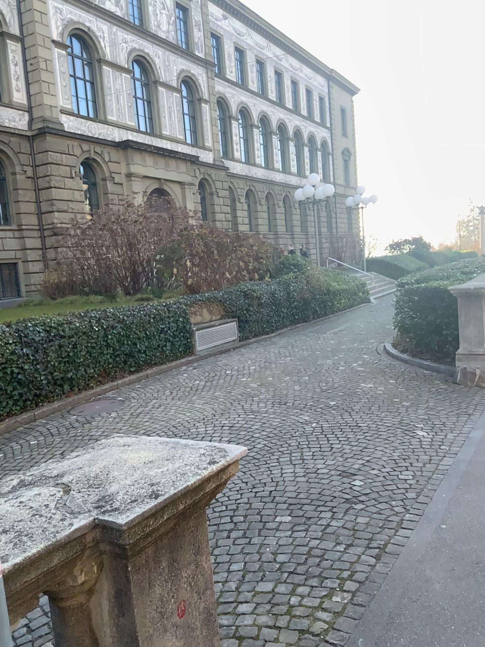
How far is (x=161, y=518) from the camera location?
133 cm

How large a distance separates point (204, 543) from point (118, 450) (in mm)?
365

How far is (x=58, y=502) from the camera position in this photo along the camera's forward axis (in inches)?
47.9

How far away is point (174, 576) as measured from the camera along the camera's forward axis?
1.43 meters

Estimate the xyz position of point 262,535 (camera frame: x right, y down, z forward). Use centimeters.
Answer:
(14, 140, 343)

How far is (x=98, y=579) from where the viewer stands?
1.30 m

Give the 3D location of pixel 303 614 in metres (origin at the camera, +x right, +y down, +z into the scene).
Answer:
(0.29, 1.40, 2.54)

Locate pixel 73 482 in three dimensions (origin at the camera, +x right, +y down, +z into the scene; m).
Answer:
(-0.41, 0.41, 1.33)

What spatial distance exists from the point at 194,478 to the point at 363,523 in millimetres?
2439

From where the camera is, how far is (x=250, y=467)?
15.6ft

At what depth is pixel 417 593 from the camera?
104 inches

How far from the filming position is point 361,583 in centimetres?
277

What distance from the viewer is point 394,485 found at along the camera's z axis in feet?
13.2

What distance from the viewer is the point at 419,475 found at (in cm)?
416
